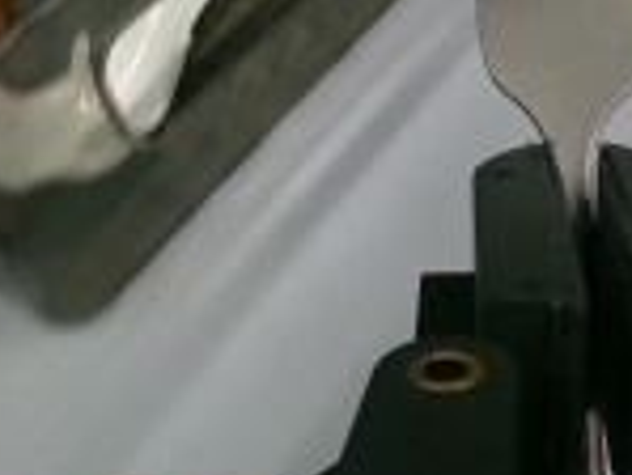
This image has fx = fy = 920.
What's the camera depth reading for point (434, 91) in cm? Answer in a sentence.
=> I'd estimate 25.2 cm.
Which is further into the scene, point (506, 57) or point (146, 354)? Tell me briefly.
=> Looks like point (146, 354).
What's the distance to point (375, 112) from the camera position in cm? Tell me briefly.
=> Close to 25.1 cm.
Estimate depth: point (455, 167). Give it in cm. Tell me briefly.
=> 23.5 cm.
Is point (557, 460) more distant from the camera than 10 cm? Write 1 for yes and 0 for no.
=> 0
From the viewpoint of this shot, is point (192, 472) under 11 cm away? Write 1 for yes and 0 for no.
=> 0
Q: distance between point (375, 112) and point (434, 91) in cm? Answer in a sentence.
=> My estimate is 1.8 cm.
